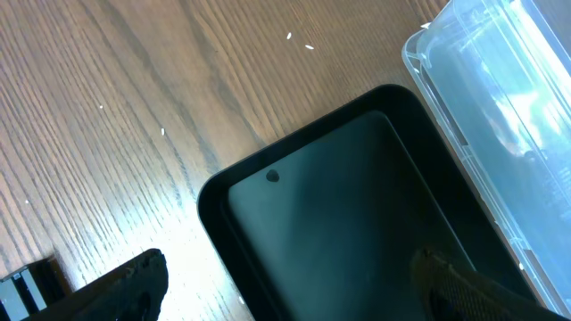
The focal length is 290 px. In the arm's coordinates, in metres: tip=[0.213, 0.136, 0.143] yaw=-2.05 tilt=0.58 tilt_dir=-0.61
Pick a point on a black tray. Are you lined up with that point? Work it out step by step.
Black tray: at (322, 212)
Going straight down, the gripper lands at: (270, 221)
Gap right in the image ≈ 0.044 m
Gap up in the image ≈ 0.008 m
Image right, in the arm's axes = (cos(yaw), sin(yaw)) = (cos(-2.05), sin(-2.05)) = (-0.461, -0.887)
Image up, in the arm's axes = (-sin(yaw), cos(yaw)) = (0.887, -0.461)
Move = gap right * image right + gap up * image up = 0.044 * (-0.461, -0.887) + 0.008 * (0.887, -0.461) = (-0.013, -0.043) m
Goal = tip + move = (0.213, 0.136) + (-0.013, -0.043) = (0.200, 0.093) m
Distance to move = sqrt((-0.013)^2 + (-0.043)^2) = 0.045 m
Lined up (within 0.02 m)? 0.045 >= 0.02, so no
